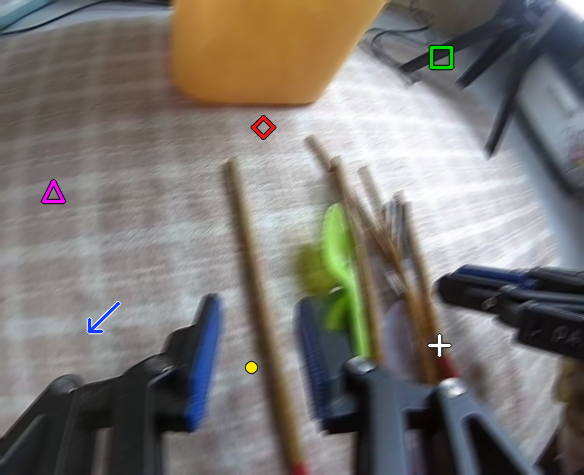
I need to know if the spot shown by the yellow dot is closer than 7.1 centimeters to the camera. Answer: No
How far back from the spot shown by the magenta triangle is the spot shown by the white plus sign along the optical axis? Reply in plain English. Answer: 3.8 centimeters behind.
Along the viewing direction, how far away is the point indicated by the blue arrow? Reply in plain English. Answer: Roughly 12.1 centimeters.
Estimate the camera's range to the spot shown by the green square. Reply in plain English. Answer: 28.9 centimeters or so.
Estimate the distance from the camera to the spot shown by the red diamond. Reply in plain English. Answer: Estimated at 20.4 centimeters.
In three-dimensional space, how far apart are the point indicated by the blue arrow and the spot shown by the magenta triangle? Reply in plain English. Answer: Around 8.3 centimeters, point to point.
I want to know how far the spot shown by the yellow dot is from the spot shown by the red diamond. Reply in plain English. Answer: It comes to 15.2 centimeters.
